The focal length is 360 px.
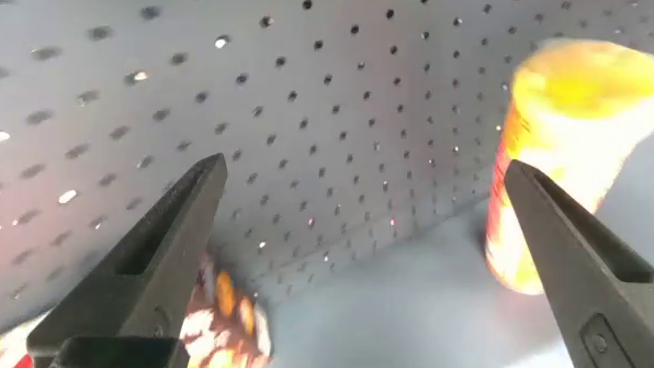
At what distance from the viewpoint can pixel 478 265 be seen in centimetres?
35.4

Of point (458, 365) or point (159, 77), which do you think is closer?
point (159, 77)

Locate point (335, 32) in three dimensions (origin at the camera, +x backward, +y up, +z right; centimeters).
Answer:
(-21.5, 9.1, 0.5)

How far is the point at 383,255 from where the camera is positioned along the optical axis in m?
0.386

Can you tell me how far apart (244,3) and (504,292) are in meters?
0.322

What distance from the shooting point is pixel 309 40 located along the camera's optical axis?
21.2 centimetres

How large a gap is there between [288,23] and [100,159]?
134 millimetres

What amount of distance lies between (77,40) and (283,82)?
10.5 centimetres

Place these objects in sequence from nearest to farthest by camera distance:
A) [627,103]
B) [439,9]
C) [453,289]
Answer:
[627,103]
[439,9]
[453,289]

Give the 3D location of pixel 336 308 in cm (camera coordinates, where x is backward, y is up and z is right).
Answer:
(-35.8, -12.5, 1.0)

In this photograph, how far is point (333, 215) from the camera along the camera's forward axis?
1.063 feet

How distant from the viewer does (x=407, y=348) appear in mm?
317

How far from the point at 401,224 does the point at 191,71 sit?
0.826 feet

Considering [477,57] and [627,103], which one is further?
[477,57]

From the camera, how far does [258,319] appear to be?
33.1 centimetres

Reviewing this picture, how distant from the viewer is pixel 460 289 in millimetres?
342

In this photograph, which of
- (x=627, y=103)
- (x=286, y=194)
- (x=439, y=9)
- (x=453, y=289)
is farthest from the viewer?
(x=453, y=289)

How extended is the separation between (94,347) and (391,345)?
0.302 m

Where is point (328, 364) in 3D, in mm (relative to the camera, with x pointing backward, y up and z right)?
(-323, -165, 2)

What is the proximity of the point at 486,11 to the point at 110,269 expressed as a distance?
0.273 metres

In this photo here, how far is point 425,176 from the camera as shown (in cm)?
33.8

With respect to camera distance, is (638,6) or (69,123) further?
(638,6)

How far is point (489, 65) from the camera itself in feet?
0.927
